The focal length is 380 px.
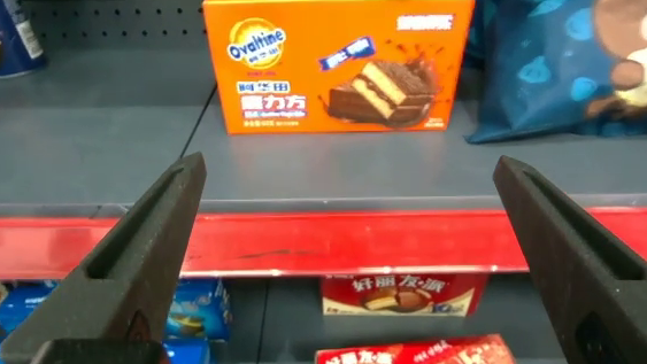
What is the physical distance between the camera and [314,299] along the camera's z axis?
0.667m

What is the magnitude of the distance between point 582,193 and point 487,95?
102 mm

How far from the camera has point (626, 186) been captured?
9.46 inches

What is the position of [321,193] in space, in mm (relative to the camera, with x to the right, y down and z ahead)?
(-2, 7, 243)

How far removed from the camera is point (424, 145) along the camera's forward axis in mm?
285

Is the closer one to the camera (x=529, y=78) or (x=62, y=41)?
(x=529, y=78)

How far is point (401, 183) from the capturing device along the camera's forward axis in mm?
250

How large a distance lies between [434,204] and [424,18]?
12.3 cm

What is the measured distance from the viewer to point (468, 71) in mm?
381

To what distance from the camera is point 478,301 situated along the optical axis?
24.34 inches

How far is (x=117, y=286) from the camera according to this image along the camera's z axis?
0.236ft

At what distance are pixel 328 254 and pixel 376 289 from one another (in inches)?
15.40

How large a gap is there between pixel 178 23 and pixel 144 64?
79 mm

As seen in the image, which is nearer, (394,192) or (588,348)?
(588,348)

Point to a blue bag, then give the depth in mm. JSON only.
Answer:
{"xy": [586, 51], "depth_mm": 245}

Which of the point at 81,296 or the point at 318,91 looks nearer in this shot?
the point at 81,296

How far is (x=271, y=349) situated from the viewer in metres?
0.599

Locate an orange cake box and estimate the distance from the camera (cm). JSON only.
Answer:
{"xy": [337, 56], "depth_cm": 26.5}

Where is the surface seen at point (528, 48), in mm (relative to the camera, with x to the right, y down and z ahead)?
(145, -95, 264)
